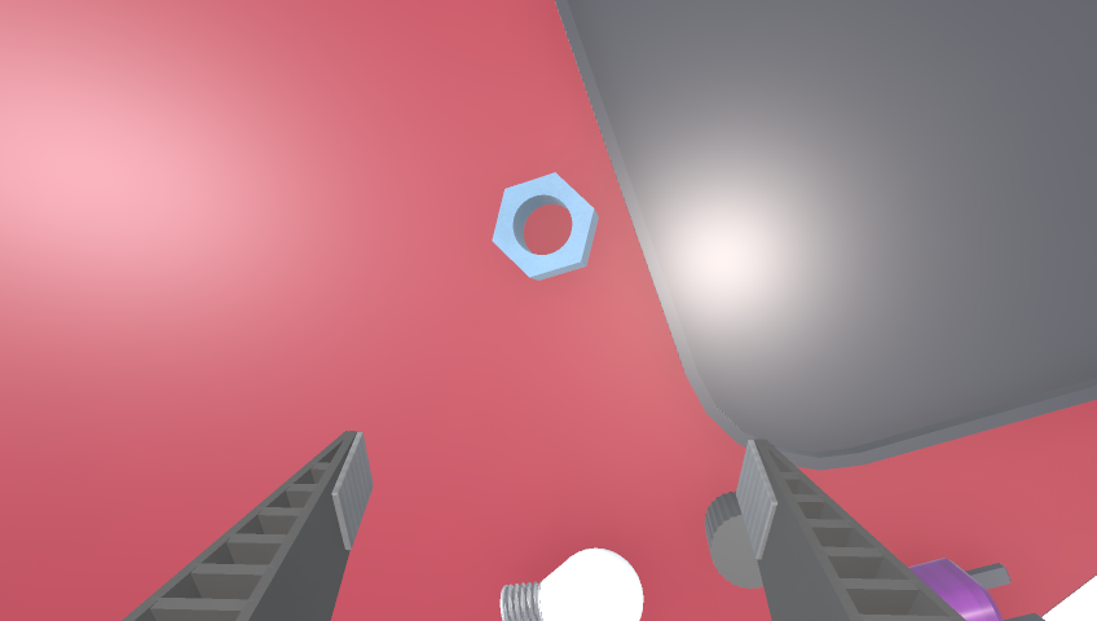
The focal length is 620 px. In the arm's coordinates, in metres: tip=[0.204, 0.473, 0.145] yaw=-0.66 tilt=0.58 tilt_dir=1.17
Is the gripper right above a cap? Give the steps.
Cap: pixel (731, 542)
Spot straight below the gripper: (606, 392)
Gap right in the picture ≈ 0.049 m
Gap up in the picture ≈ -0.050 m
Picture right, in the arm's axes = (cos(yaw), sin(yaw)) = (cos(-0.66), sin(-0.66)) = (0.790, -0.613)
Picture up, in the arm's axes = (-sin(yaw), cos(yaw)) = (0.613, 0.790)
Move = gap right × picture right + gap up × picture up = 0.049 × (0.790, -0.613) + (-0.050) × (0.613, 0.790) = (0.008, -0.070) m
Target = tip + move = (0.204, 0.473) + (0.008, -0.070) = (0.212, 0.403) m
Distance to move = √(0.008² + (-0.070)²) = 0.070 m
Lined up (within 0.02 m)? 0.070 ≥ 0.02, so no
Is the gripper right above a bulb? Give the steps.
Bulb: pixel (578, 591)
Spot straight below the gripper: (606, 392)
Gap right in the picture ≈ -0.007 m
Gap up in the picture ≈ -0.073 m
Picture right, in the arm's axes = (cos(yaw), sin(yaw)) = (cos(-0.66), sin(-0.66)) = (0.790, -0.613)
Picture up, in the arm's axes = (-sin(yaw), cos(yaw)) = (0.613, 0.790)
Move = gap right × picture right + gap up × picture up = -0.007 × (0.790, -0.613) + (-0.073) × (0.613, 0.790) = (-0.050, -0.053) m
Target = tip + move = (0.204, 0.473) + (-0.050, -0.053) = (0.154, 0.420) m
Distance to move = √((-0.050)² + (-0.053)²) = 0.073 m
Lined up (within 0.02 m)? 0.073 ≥ 0.02, so no
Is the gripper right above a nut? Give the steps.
Nut: pixel (520, 211)
Spot straight below the gripper: (606, 392)
Gap right in the picture ≈ -0.037 m
Gap up in the picture ≈ 0.077 m
Picture right, in the arm's axes = (cos(yaw), sin(yaw)) = (cos(-0.66), sin(-0.66)) = (0.790, -0.613)
Picture up, in the arm's axes = (-sin(yaw), cos(yaw)) = (0.613, 0.790)
Move = gap right × picture right + gap up × picture up = -0.037 × (0.790, -0.613) + 0.077 × (0.613, 0.790) = (0.018, 0.084) m
Target = tip + move = (0.204, 0.473) + (0.018, 0.084) = (0.222, 0.557) m
Distance to move = √(0.018² + 0.084²) = 0.086 m
Lined up (within 0.02 m)? 0.086 ≥ 0.02, so no
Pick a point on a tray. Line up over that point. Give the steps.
Tray: pixel (859, 207)
Spot straight below the gripper: (606, 392)
Gap right in the picture ≈ 0.101 m
Gap up in the picture ≈ 0.078 m
Picture right, in the arm's axes = (cos(yaw), sin(yaw)) = (cos(-0.66), sin(-0.66)) = (0.790, -0.613)
Picture up, in the arm's axes = (-sin(yaw), cos(yaw)) = (0.613, 0.790)
Move = gap right × picture right + gap up × picture up = 0.101 × (0.790, -0.613) + 0.078 × (0.613, 0.790) = (0.128, 0.000) m
Target = tip + move = (0.204, 0.473) + (0.128, 0.000) = (0.332, 0.473) m
Distance to move = √(0.128² + 0.000²) = 0.128 m
Already lined up (within 0.02 m)? 0.128 ≥ 0.02, so no
